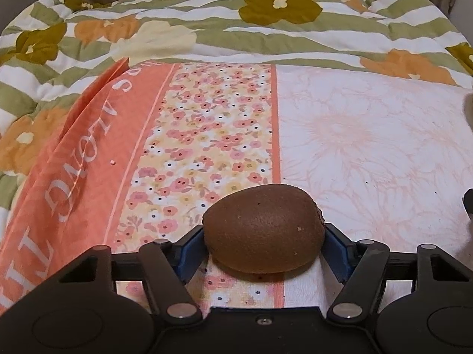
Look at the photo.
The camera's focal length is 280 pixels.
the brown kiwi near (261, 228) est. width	6 centimeters
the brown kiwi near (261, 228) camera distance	13 centimeters
